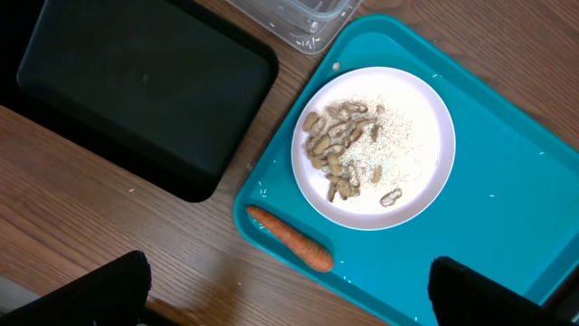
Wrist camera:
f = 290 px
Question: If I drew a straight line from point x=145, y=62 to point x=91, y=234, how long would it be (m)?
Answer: 0.224 m

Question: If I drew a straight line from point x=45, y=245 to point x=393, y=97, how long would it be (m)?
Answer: 0.465 m

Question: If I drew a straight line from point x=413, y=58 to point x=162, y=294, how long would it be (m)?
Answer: 0.429 m

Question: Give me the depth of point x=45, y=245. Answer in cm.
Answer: 36.8 cm

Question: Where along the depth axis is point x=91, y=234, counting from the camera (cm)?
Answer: 36.7 cm

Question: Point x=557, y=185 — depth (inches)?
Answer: 14.4 in

